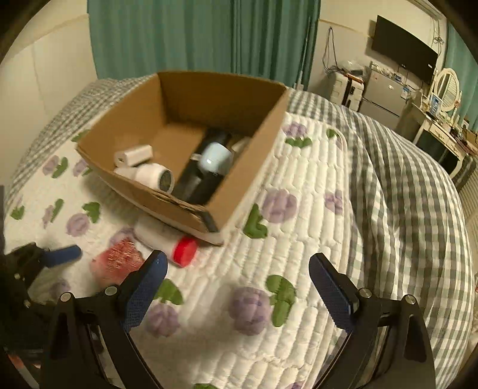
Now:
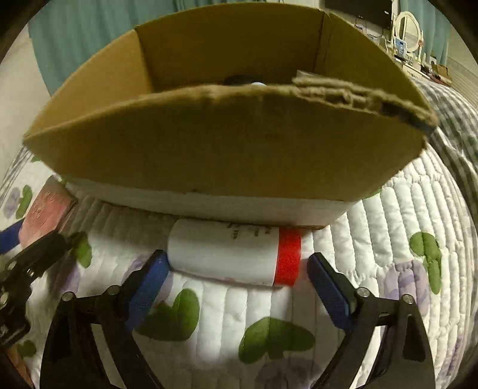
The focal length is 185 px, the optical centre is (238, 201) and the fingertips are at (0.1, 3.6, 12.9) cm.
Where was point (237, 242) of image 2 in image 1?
[163, 234]
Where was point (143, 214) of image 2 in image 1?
[132, 206]
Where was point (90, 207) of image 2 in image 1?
[106, 191]
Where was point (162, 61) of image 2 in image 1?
[174, 100]
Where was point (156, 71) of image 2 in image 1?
[170, 106]
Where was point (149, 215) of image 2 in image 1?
[135, 207]
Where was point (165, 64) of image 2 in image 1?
[175, 103]
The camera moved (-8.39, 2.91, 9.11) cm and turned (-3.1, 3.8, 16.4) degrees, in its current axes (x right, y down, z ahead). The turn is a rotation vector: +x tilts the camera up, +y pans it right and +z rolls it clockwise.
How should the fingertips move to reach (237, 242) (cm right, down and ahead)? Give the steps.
Match in image 1: (163, 234)
Lens distortion: too large to triangulate
Estimated depth: about 9.9 cm
Right of the camera = (x - centre x) * depth / focal length = (237 - 238) * 9.9 / 185 = -0.1 cm
Down from the camera = (y - centre y) * depth / focal length = (242 - 201) * 9.9 / 185 = 2.2 cm
Offset = (right, down, depth) - fingertips = (-0.1, 2.2, 9.9) - (0.1, 3.6, 12.9) = (-0.2, -1.4, -3.0) cm
Would the fingertips close on that exact spot? no
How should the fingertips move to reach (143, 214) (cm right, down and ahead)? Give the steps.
Match in image 1: (132, 206)
Lens distortion: too large to triangulate
Estimated depth: about 13.6 cm
Right of the camera: about -7.8 cm
Down from the camera: about 1.1 cm
Offset = (right, down, depth) - fingertips = (-7.8, 1.1, 13.6) - (0.1, 3.6, 12.9) = (-7.9, -2.5, 0.7) cm
Would the fingertips close on that exact spot? no
